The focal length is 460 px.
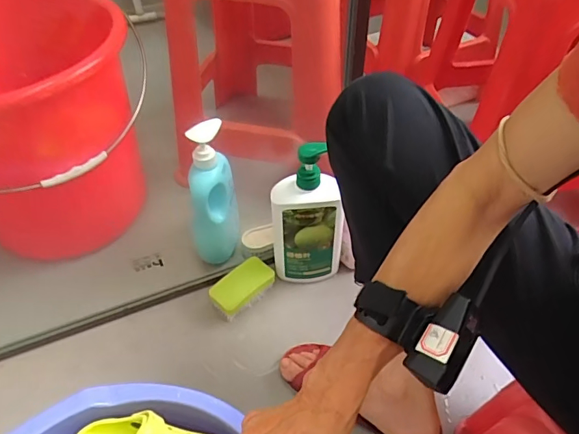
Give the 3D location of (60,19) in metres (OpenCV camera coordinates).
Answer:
(-0.400, -0.345, 0.799)

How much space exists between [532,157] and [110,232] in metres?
0.711

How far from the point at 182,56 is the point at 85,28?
0.225 m

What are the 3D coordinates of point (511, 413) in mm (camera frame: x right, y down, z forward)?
(260, 230, 535)

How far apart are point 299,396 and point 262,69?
89.7 cm

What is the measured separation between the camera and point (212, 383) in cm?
70.2

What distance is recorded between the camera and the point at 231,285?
0.741m

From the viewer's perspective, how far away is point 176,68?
1.045 m

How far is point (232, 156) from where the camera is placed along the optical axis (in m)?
0.845

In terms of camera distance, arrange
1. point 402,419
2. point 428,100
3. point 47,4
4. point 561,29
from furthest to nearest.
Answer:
1. point 47,4
2. point 561,29
3. point 402,419
4. point 428,100

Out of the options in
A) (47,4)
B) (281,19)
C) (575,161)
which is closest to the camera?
(575,161)

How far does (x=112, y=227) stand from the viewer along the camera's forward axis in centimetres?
81.6

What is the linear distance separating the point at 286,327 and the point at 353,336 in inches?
15.53

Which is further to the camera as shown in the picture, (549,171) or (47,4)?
(47,4)

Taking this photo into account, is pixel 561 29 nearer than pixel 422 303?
No

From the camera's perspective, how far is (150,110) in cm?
103.4

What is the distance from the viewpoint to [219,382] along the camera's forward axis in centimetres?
70.1

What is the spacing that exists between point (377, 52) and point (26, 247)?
80.6cm

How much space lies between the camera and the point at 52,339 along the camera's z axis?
0.722 meters

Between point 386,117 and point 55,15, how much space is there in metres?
0.653

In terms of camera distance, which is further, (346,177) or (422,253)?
(346,177)

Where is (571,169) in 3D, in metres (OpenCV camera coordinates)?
(0.193, -0.033, 0.313)

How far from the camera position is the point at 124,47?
30.76 inches
